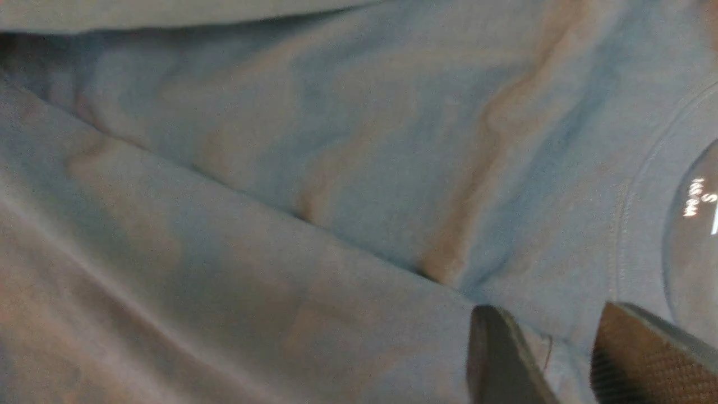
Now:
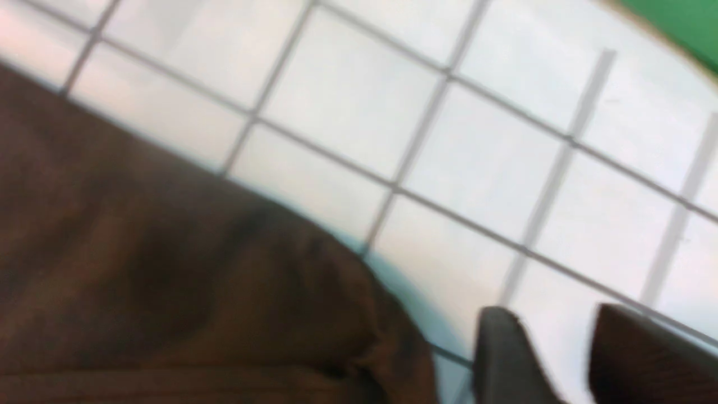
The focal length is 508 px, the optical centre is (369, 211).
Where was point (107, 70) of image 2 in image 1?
out of view
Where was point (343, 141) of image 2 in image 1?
out of view
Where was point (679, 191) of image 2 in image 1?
out of view
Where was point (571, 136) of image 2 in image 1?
out of view
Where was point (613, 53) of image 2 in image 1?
out of view
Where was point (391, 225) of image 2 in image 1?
out of view
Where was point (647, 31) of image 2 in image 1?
out of view
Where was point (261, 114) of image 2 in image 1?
out of view
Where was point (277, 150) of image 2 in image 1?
out of view
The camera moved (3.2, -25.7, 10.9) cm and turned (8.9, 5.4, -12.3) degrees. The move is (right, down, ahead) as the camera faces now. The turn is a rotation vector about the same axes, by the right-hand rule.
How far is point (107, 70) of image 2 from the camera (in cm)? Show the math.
In image 1: out of view, so can't triangulate
Depth ≈ 13.8 cm
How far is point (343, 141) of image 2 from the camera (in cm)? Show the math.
In image 1: out of view, so can't triangulate
Depth ≈ 14.9 cm
